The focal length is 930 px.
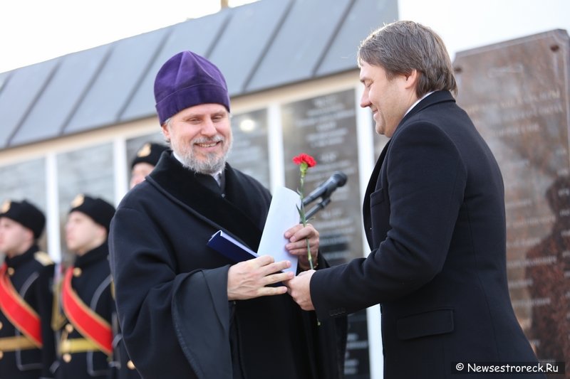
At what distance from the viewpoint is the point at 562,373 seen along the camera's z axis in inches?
200

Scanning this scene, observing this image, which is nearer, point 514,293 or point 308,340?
point 308,340

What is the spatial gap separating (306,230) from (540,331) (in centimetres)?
201

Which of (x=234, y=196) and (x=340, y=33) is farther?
(x=340, y=33)

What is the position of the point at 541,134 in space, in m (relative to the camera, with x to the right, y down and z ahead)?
(1.50, -0.32, 5.45)

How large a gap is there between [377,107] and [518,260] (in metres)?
2.27

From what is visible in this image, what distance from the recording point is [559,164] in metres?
5.37

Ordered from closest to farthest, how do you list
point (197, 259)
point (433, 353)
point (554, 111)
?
point (433, 353), point (197, 259), point (554, 111)

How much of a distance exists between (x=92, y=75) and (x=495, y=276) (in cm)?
651

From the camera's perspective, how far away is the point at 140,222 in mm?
4062

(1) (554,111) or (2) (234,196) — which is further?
(1) (554,111)

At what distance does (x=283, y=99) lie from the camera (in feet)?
24.2

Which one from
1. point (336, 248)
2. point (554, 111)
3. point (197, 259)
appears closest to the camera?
point (197, 259)

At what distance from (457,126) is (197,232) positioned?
1.32 m

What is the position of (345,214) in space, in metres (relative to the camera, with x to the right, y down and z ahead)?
(0.45, 0.19, 6.91)

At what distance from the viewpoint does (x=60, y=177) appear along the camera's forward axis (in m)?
9.02

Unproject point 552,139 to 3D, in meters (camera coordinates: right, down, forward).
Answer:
(1.56, -0.29, 5.41)

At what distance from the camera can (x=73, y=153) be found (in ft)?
29.1

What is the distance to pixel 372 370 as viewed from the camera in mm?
6664

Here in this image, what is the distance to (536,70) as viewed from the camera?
217 inches

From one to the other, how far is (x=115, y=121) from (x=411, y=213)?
5.49m

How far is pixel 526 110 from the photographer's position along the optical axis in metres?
5.52

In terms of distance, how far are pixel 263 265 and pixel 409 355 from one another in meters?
0.75
